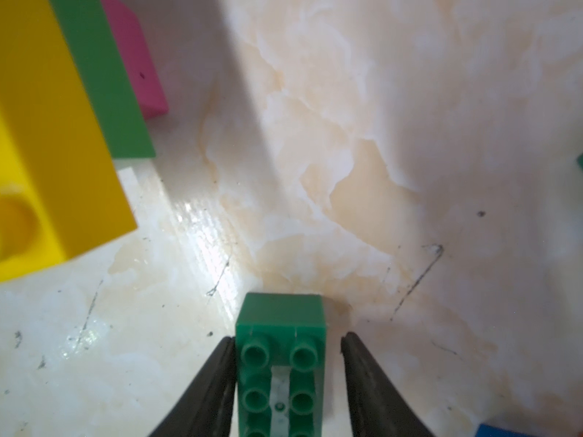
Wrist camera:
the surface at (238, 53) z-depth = 84 mm.
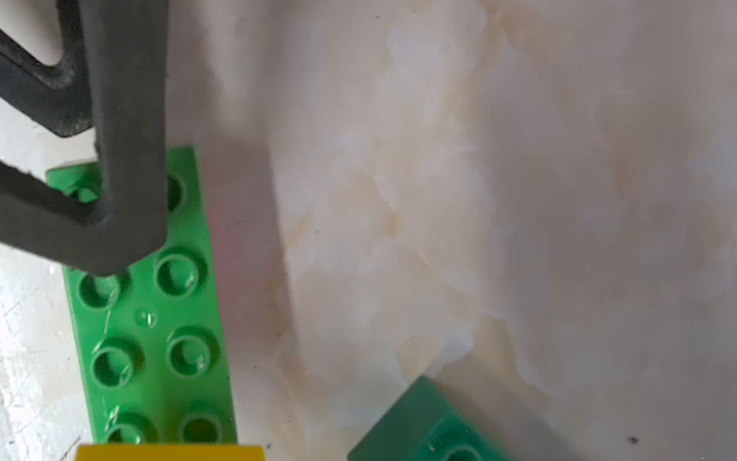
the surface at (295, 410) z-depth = 167 mm.
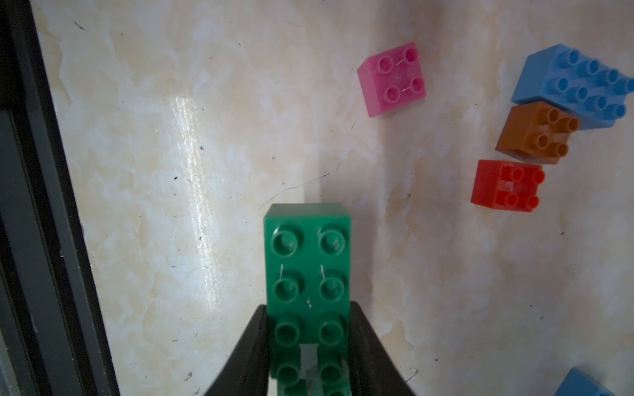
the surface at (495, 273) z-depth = 184 mm.
